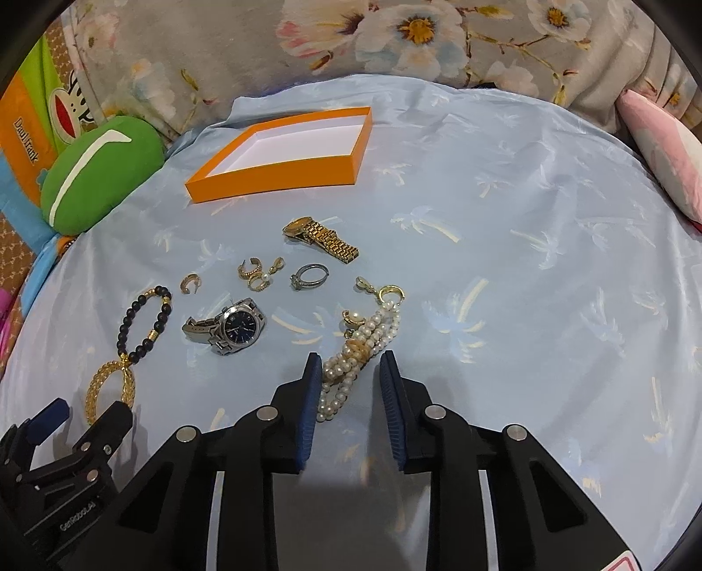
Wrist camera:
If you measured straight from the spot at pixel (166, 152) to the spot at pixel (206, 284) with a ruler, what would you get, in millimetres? I'd say 579 millimetres.
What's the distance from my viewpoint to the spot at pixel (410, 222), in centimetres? Somewhere near 19.9 centimetres.
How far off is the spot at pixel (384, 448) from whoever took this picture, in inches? Somewhere near 4.1 inches.
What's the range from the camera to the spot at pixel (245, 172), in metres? Depth: 0.242 metres.
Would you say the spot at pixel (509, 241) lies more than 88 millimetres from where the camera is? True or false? True
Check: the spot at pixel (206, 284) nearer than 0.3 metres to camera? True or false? True
